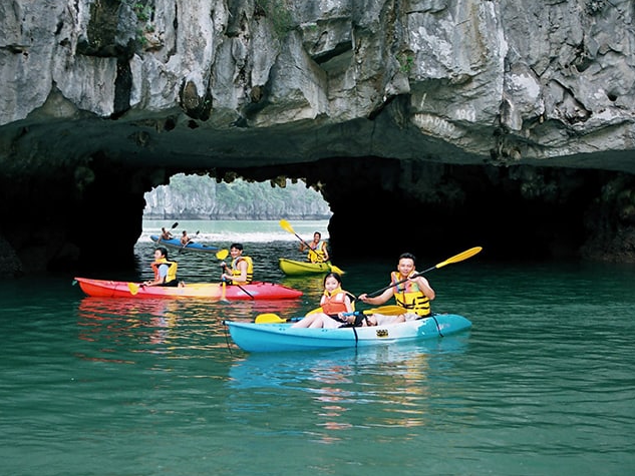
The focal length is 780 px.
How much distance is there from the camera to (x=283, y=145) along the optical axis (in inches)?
755

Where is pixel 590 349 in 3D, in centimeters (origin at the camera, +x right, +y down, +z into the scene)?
(331, 135, 958)

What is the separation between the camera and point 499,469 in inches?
204

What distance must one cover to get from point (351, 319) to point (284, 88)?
661cm

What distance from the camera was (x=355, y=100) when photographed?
16075 mm

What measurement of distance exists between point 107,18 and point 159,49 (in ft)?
3.50

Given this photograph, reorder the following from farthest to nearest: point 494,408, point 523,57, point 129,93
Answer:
point 523,57
point 129,93
point 494,408

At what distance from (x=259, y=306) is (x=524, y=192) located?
1394 centimetres

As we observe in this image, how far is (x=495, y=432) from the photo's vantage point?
598cm

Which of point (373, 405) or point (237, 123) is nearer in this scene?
point (373, 405)

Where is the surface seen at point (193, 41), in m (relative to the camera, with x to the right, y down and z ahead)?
(-2.24, -3.54, 14.08)

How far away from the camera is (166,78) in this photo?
14038mm

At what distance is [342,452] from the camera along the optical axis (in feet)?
18.0

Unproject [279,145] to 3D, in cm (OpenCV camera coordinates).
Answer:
(-94, -226, 1922)

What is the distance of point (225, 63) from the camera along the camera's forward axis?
14666 mm

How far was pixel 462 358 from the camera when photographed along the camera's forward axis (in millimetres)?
9029

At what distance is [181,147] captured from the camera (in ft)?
64.3

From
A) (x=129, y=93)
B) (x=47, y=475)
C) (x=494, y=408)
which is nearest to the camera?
(x=47, y=475)

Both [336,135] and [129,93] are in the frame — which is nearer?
[129,93]

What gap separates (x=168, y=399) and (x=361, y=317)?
11.9 ft

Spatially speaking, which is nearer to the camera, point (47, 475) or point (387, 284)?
point (47, 475)

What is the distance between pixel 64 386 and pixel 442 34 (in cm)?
1093

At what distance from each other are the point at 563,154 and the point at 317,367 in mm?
11301
